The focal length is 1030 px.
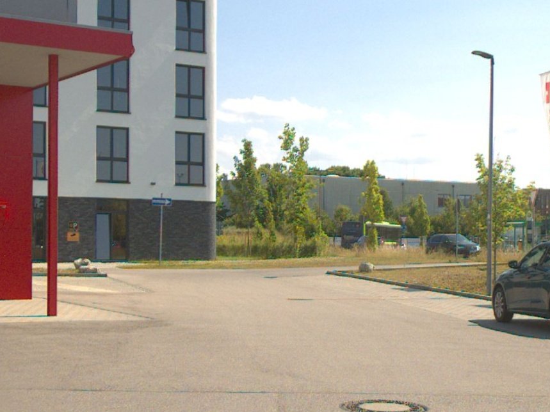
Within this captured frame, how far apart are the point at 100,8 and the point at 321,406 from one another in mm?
42870

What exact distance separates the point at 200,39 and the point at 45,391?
144ft

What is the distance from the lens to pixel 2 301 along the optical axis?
65.1 feet

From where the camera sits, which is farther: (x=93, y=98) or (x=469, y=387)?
(x=93, y=98)

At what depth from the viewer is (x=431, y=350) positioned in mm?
12996

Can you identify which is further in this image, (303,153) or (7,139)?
(303,153)

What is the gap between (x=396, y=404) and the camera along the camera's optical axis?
29.1ft

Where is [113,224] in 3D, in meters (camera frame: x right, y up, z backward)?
(-7.69, -0.83, -49.48)

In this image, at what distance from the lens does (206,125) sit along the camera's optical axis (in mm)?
52031

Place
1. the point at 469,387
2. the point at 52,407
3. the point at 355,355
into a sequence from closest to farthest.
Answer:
1. the point at 52,407
2. the point at 469,387
3. the point at 355,355

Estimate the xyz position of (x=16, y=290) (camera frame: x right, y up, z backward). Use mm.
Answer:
(-5047, -1580, -20336)

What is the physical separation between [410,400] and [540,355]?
3.92m

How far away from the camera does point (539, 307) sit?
16.7 metres

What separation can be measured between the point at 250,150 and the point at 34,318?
45969mm

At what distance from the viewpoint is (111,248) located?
49300 mm

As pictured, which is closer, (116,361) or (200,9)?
(116,361)

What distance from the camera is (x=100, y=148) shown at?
49.4 meters

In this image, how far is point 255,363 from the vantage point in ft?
37.2

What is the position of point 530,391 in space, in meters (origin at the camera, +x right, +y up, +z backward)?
(2.45, -1.70, -9.84)

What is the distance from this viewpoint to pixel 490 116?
2655cm

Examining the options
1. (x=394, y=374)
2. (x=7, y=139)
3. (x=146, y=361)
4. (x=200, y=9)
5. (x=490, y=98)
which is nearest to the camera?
(x=394, y=374)

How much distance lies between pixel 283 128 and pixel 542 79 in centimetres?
2392

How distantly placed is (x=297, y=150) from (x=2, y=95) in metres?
35.7
